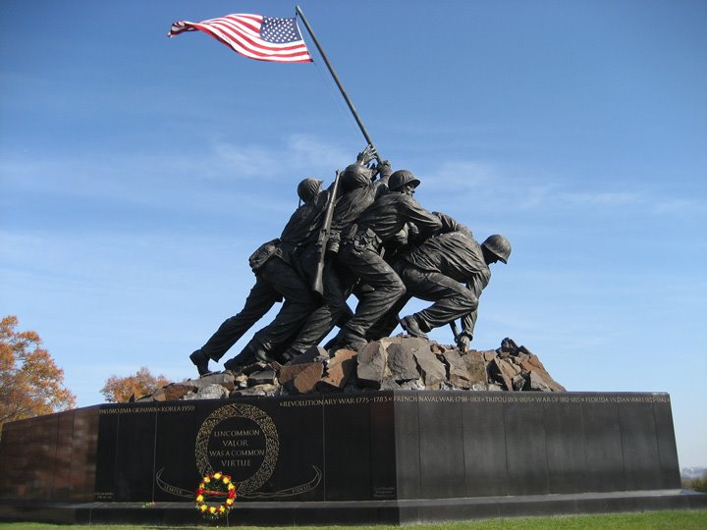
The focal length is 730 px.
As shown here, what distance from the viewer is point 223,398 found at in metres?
10.8

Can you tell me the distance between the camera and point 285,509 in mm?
9609

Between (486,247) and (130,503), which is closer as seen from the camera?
(130,503)

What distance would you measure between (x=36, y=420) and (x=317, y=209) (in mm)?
6380

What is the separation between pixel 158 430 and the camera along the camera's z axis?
36.1ft

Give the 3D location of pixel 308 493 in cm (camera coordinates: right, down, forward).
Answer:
(-61, 312, 998)

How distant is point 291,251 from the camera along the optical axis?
13336 mm

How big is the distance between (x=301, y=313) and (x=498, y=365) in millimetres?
3578

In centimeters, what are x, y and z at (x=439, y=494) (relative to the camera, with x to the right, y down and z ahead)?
(117, 311, 991)

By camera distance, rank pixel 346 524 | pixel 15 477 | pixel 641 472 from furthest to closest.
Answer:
pixel 15 477 → pixel 641 472 → pixel 346 524

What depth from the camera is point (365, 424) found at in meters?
10.0

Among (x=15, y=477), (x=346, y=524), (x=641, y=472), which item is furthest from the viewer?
(x=15, y=477)

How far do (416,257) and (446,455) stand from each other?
4175 mm

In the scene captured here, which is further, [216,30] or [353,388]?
[216,30]

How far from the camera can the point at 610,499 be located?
10477mm

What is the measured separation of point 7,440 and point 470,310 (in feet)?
30.8

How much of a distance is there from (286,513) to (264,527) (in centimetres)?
33

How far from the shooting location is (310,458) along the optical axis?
10.1 metres

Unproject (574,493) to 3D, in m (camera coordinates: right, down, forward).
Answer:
(3.26, 3.36, 10.75)

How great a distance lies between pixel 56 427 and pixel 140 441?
2371mm

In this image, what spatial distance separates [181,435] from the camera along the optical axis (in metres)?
10.8

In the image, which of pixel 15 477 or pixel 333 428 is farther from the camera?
pixel 15 477

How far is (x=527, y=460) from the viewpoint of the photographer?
10.6 metres
